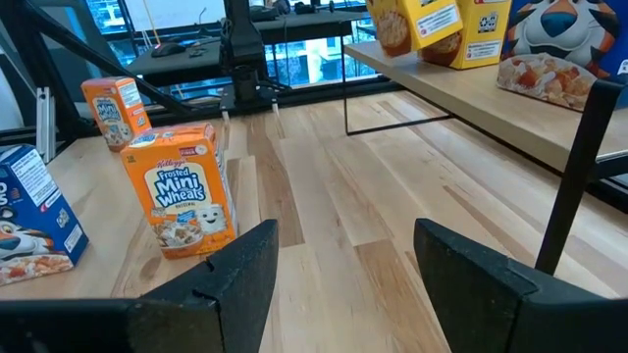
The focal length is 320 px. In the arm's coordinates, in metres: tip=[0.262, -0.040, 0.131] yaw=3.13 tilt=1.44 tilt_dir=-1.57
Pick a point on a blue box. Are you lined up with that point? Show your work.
Blue box: pixel (28, 221)
Going straight down, the gripper lands: below the picture
Offset right in the picture ≈ -0.280 m
Offset up in the picture ≈ 0.143 m
Picture right, in the arm's axes = (cos(yaw), sin(yaw)) = (cos(3.13), sin(3.13)) = (-1.000, 0.012)
Picture up, in the arm's axes = (-sin(yaw), cos(yaw)) = (-0.012, -1.000)
Move = offset right × picture right + offset up × picture up = -0.280 × (-1.000, 0.012) + 0.143 × (-0.012, -1.000) = (0.278, -0.146) m
Target = tip + move = (0.262, -0.040) + (0.278, -0.146) = (0.540, -0.186) m
Length of the move = √(0.278² + (-0.146)²) = 0.314 m
Lined up (within 0.02 m)? 0.314 ≥ 0.02, so no
